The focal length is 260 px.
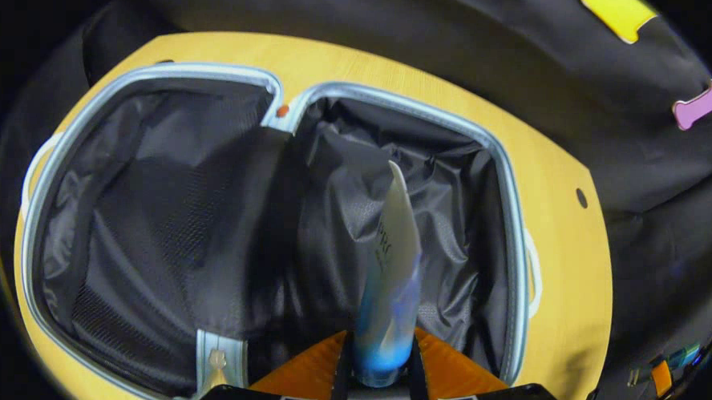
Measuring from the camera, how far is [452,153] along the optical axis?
277mm

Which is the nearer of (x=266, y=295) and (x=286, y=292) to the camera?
(x=266, y=295)

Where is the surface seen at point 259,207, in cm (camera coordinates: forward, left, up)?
(14.6, 5.8, -0.4)

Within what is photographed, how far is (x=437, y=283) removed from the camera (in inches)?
8.75

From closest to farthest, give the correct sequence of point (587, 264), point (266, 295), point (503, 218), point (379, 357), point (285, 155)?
point (379, 357), point (266, 295), point (285, 155), point (503, 218), point (587, 264)

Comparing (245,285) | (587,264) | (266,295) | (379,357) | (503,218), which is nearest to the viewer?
(379,357)

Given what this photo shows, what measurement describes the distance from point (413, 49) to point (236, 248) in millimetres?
414

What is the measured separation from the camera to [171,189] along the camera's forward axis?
157 mm

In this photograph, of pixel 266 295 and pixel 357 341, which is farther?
pixel 266 295

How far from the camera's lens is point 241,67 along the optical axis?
0.187m

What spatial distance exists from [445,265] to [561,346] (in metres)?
0.303

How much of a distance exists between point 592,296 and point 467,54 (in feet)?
1.866

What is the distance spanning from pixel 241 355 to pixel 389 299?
0.321ft

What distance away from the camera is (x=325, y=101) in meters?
0.227

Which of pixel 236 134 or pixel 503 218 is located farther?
pixel 503 218

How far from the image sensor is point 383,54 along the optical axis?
372 millimetres

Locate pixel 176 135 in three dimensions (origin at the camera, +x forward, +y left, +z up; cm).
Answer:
(17.7, 15.6, 6.8)

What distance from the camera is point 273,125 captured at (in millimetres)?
173

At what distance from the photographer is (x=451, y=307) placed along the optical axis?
0.213m

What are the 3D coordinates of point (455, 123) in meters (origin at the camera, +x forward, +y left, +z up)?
(0.252, -0.104, 0.096)

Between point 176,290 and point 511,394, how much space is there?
0.591 ft

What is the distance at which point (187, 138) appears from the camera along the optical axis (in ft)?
0.585

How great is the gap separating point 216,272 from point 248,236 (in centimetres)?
3.1
